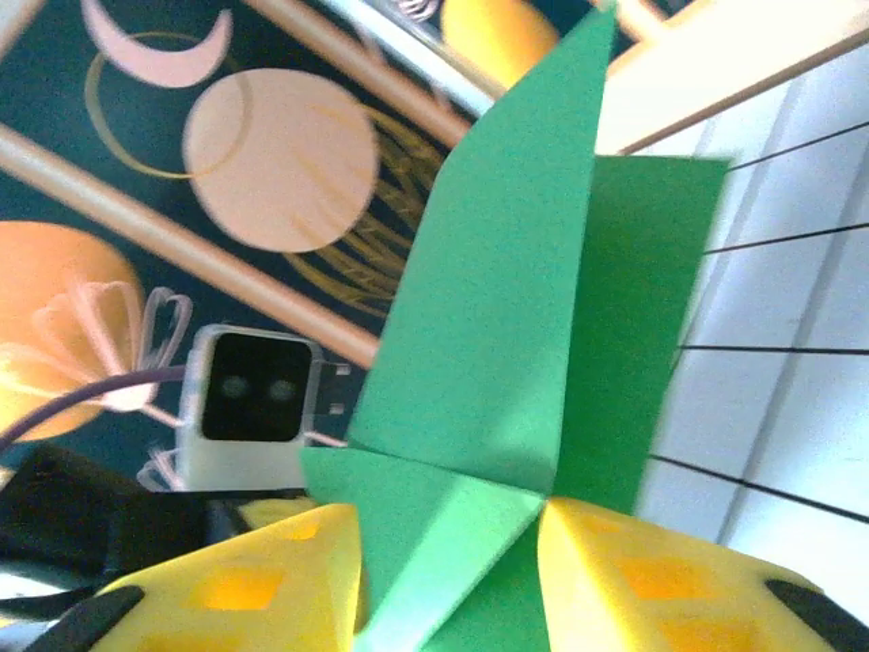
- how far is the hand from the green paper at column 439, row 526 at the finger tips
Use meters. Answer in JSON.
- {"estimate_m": 0.010}
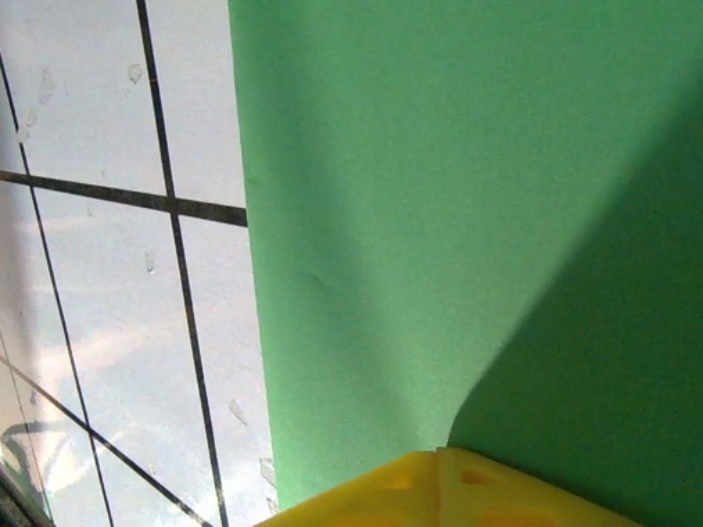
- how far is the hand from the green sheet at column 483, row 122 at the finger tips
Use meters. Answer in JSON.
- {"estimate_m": 0.059}
